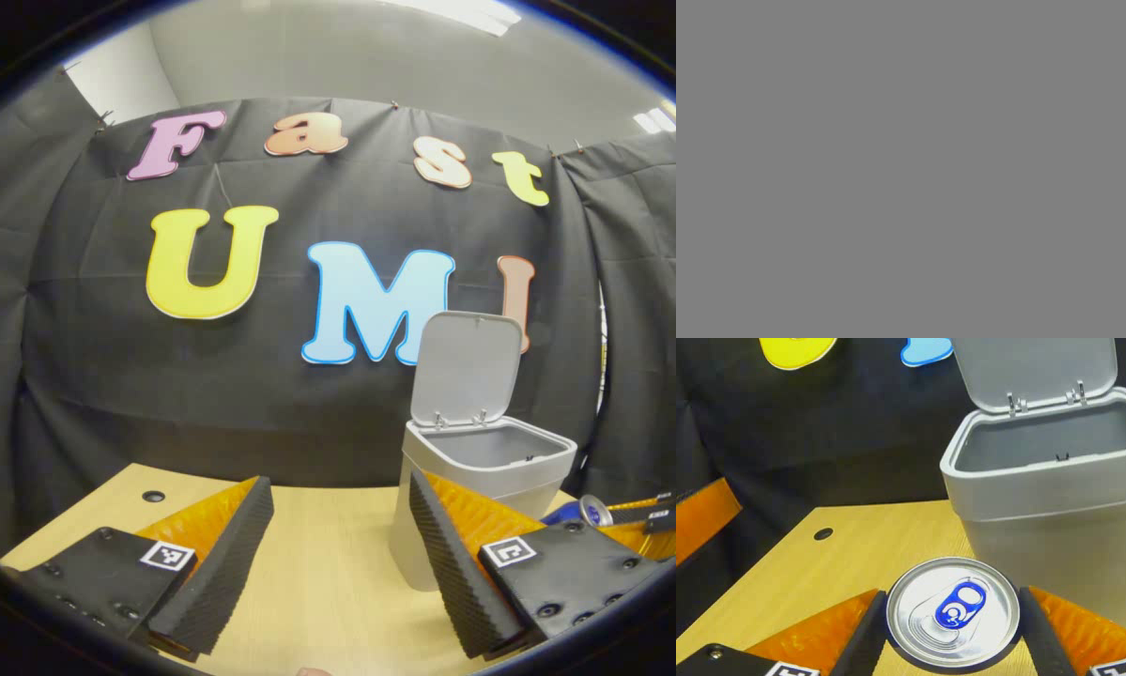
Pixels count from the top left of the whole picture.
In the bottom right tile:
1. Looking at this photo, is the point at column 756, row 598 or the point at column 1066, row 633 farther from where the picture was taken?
the point at column 756, row 598
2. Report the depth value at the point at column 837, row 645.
approx. 4.2in
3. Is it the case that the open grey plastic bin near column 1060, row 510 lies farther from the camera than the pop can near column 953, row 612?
yes
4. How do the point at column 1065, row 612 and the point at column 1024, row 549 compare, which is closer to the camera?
the point at column 1065, row 612
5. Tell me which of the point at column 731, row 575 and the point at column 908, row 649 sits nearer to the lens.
the point at column 908, row 649
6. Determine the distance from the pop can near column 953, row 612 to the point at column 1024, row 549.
approx. 5.5in
